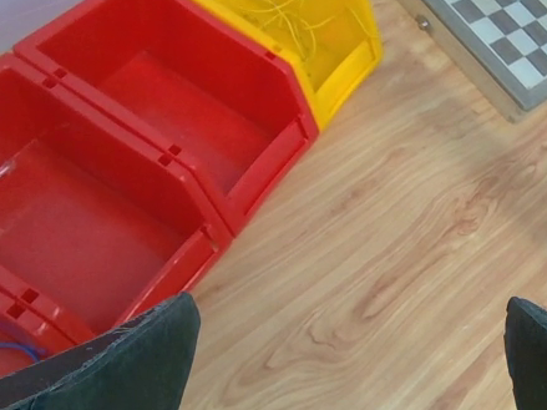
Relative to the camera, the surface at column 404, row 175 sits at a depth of 484 mm.
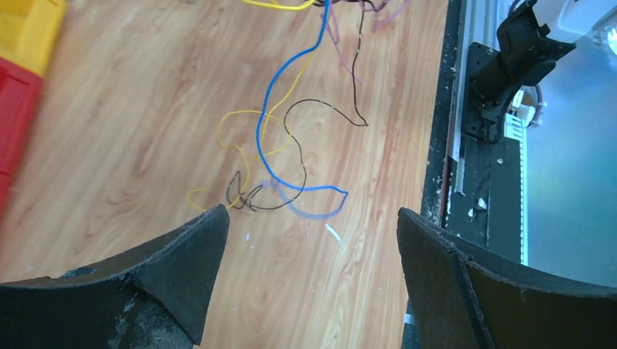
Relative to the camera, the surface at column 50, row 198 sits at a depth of 343 mm.
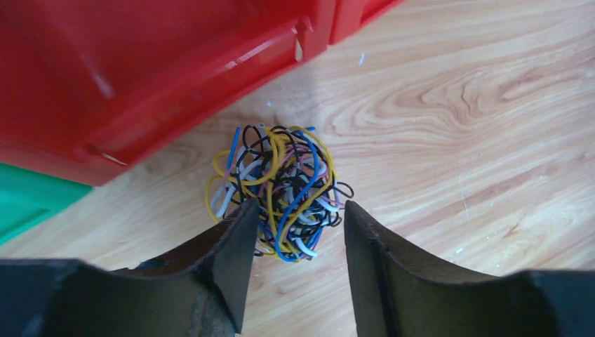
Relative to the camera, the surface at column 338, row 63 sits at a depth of 183 mm.
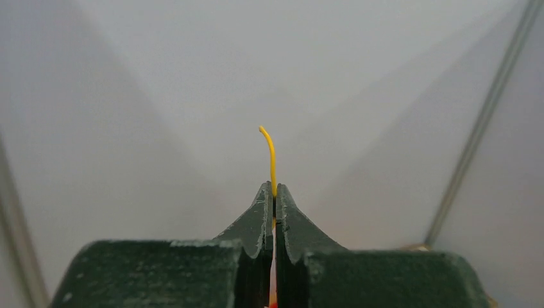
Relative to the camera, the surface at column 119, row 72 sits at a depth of 426 mm.
